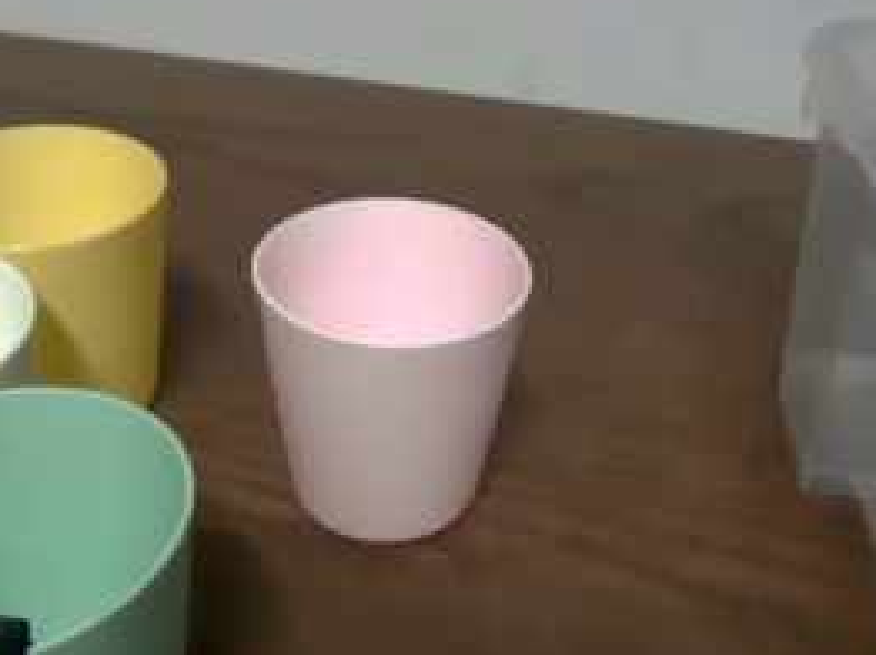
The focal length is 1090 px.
The green cup near (5, 509) needs to end up where the pink cup near (389, 279) is; how far left/right, up/down and forward/back should it go by the camera's axes? [centimeters] -> right: 7.9 centimeters, up: 5.5 centimeters, forward: 8.8 centimeters
Is the pink cup near (389, 279) thinner than 3 centimeters across? Yes or no? -> no
